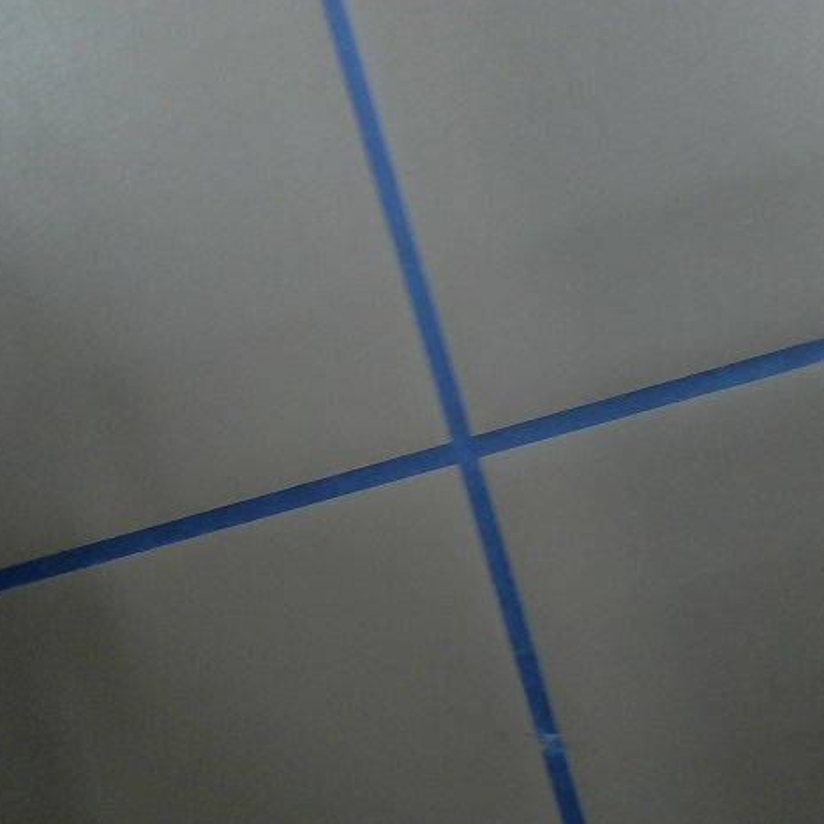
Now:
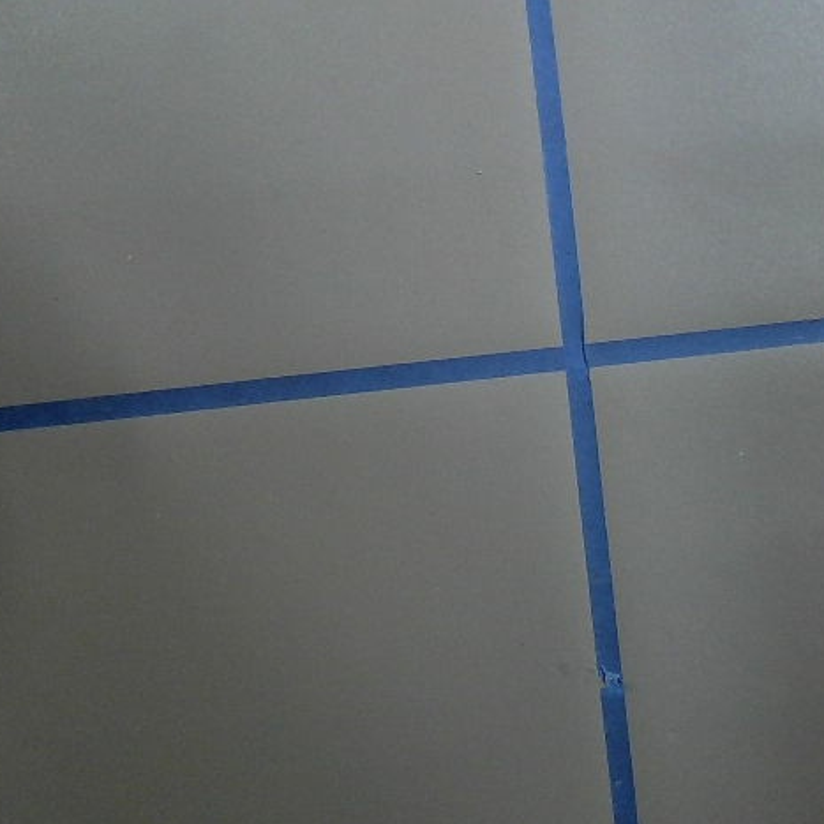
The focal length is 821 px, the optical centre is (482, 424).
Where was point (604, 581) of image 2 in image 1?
[526, 650]
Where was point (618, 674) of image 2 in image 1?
[555, 735]
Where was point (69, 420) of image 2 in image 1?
[43, 578]
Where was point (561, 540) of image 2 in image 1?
[481, 619]
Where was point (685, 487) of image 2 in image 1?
[586, 553]
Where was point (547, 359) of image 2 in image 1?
[439, 456]
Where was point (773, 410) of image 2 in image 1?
[657, 468]
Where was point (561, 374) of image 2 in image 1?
[454, 468]
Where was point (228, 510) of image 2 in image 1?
[185, 635]
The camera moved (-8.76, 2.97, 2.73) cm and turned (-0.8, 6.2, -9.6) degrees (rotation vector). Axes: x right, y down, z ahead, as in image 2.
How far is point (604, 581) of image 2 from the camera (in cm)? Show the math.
Same point in image 1: (526, 650)
Lens distortion: small
With the camera's turn undone = (526, 650) rotated by (0.8, -6.2, 9.6) degrees = (400, 635)
Disparity in x = 400 - 604 = -204 px
Pixels from centre = 400 - 482 = -82 px
Depth = (focal length · move right - pixels from centre · move ahead) / disparity = (821 · (-8.76) - (-82) · 2.73) / (-204) = (-7191.96 - (-223.86)) / (-204) = -6968.1 / (-204) = 34.2 cm
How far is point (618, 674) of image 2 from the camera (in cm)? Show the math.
Same point in image 1: (555, 735)
Lens distortion: small
With the camera's turn undone = (555, 735) rotated by (0.8, -6.2, 9.6) degrees = (415, 722)
Disparity in x = 415 - 618 = -203 px
Pixels from centre = 415 - 482 = -67 px
Depth = (focal length · move right - pixels from centre · move ahead) / disparity = (821 · (-8.76) - (-67) · 2.73) / (-203) = (-7191.96 - (-182.91)) / (-203) = -7009.05 / (-203) = 34.5 cm
